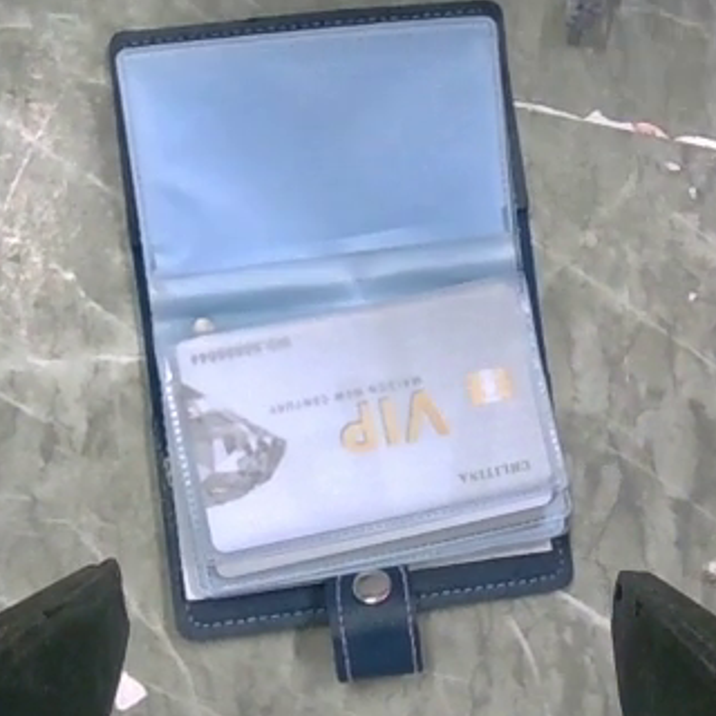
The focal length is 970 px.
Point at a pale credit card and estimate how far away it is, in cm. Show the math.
Location: (365, 417)
Edge pixels: (186, 451), (535, 384)
Size in the image = √((535 − 186)² + (451 − 384)²) = 355 px
Real size ≈ 8.9 cm
Distance from the camera = focal length × real size / size in the image = 970 × 8.9 / 355 = 24.3 cm
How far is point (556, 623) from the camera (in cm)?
26.0
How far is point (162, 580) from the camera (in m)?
0.250
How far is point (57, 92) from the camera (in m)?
0.251
